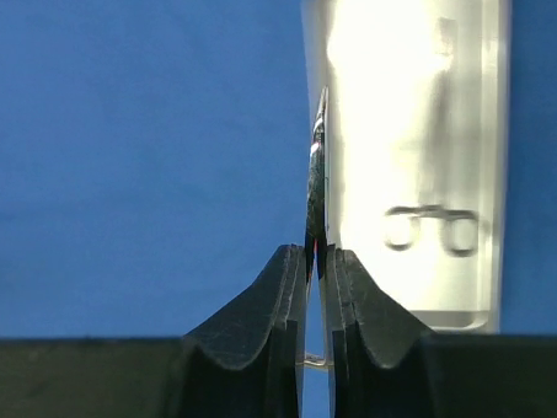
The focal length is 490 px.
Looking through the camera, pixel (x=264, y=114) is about 0.271 m away.
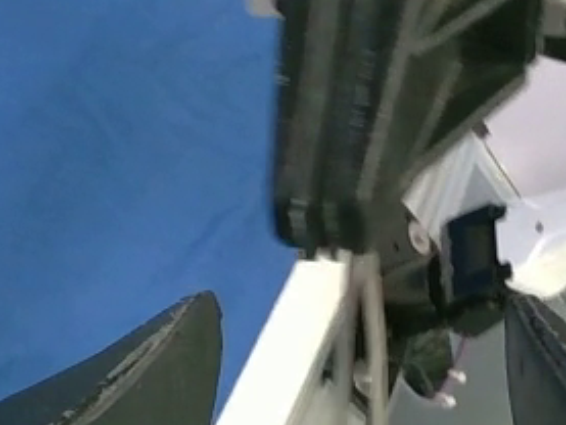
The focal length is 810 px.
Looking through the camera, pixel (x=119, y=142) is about 0.529 m away.
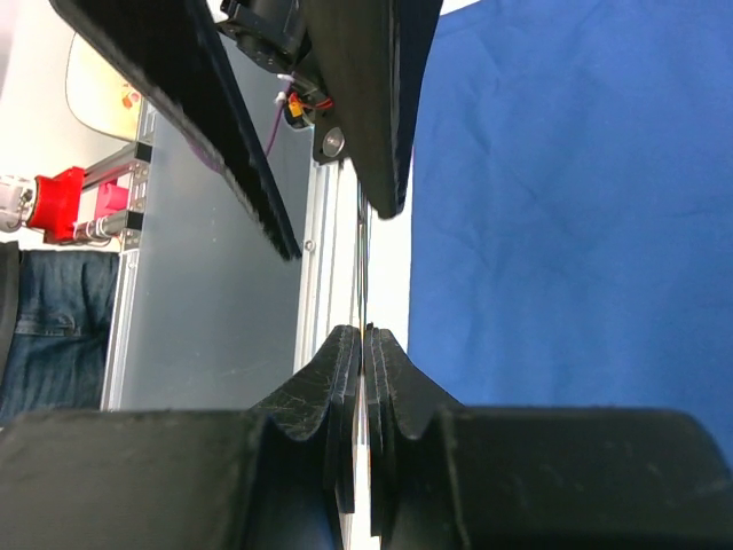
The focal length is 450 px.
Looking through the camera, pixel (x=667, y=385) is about 0.243 m away.
